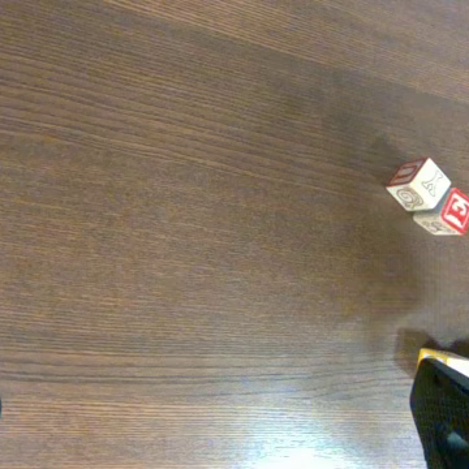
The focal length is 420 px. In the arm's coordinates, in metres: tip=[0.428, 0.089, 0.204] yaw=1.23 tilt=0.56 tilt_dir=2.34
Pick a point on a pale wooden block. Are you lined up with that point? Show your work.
Pale wooden block: at (420, 183)
Where the gripper would land: (125, 293)
Gap right in the image: about 0.227 m
Gap up in the image: about 0.087 m
Image right, in the arm's axes = (cos(yaw), sin(yaw)) = (cos(1.23), sin(1.23)) = (0.334, 0.942)
Image up, in the arm's axes = (-sin(yaw), cos(yaw)) = (-0.942, 0.334)
Move = gap right * image right + gap up * image up = 0.227 * (0.334, 0.942) + 0.087 * (-0.942, 0.334) = (-0.006, 0.243) m
Target = tip + move = (0.428, 0.089) + (-0.006, 0.243) = (0.422, 0.332) m
Length of the move = sqrt((-0.006)^2 + 0.243^2) = 0.243 m
Lined up (within 0.02 m)? 0.243 >= 0.02, so no
